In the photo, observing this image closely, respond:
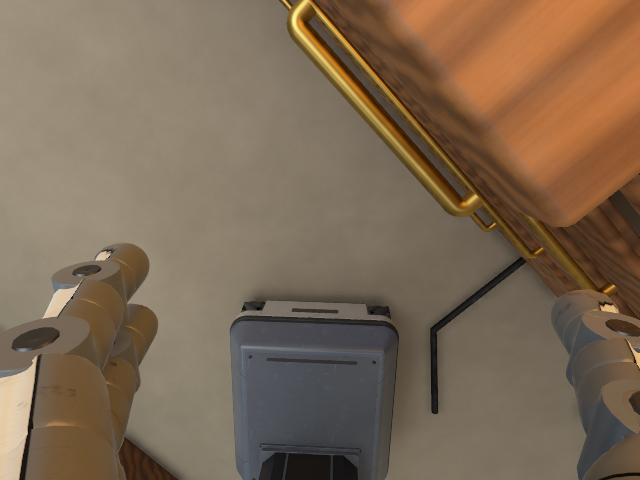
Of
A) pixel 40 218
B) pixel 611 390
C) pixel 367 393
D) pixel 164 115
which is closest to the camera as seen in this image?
pixel 611 390

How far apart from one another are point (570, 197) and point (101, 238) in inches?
51.88

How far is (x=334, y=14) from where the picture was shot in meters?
0.753

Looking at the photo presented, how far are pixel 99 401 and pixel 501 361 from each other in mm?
1429

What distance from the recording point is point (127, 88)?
1.100 metres

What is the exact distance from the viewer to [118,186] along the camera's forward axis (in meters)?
1.176

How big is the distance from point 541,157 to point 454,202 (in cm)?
8.6

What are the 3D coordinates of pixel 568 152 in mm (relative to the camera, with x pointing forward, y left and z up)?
(224, -148, 52)

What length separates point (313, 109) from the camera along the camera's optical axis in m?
1.092

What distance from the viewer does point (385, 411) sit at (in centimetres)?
107.7

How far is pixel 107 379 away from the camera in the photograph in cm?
9.5

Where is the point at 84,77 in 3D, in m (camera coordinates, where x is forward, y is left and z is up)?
(1.097, 0.689, 0.475)

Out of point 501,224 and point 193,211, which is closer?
point 501,224

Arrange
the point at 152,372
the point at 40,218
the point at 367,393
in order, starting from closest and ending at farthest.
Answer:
the point at 367,393, the point at 40,218, the point at 152,372

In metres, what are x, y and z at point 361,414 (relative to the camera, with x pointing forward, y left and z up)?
(1.047, -0.116, -0.487)

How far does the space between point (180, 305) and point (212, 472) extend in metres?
0.701

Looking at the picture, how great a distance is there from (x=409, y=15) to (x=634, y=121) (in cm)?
14.5

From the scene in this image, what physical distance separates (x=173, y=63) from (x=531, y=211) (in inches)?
43.61

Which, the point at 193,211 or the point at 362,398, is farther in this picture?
the point at 193,211

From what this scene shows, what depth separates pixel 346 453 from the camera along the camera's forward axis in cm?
106.7

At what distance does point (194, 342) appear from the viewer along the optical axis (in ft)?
4.286

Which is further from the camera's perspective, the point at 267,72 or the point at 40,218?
the point at 40,218

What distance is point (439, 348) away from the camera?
4.170 feet
